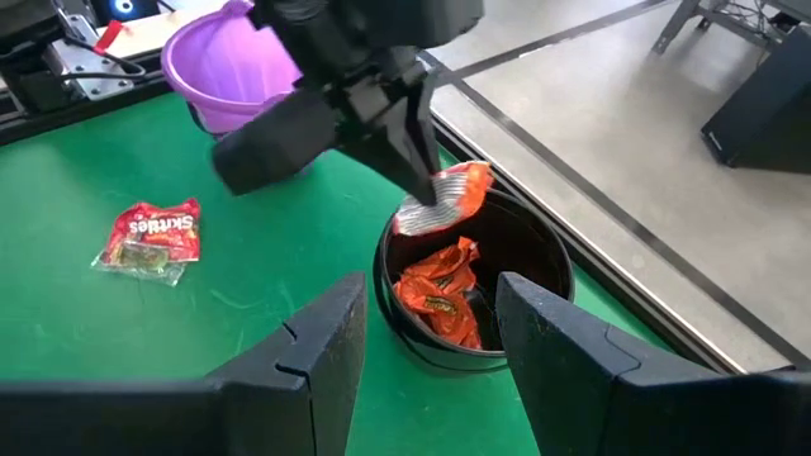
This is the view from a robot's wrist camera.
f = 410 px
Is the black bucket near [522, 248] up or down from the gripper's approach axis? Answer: Down
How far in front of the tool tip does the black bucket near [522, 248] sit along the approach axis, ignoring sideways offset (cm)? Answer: Approximately 23.4 centimetres
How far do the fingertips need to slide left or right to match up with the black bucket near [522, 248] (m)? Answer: Right by 0.093 metres
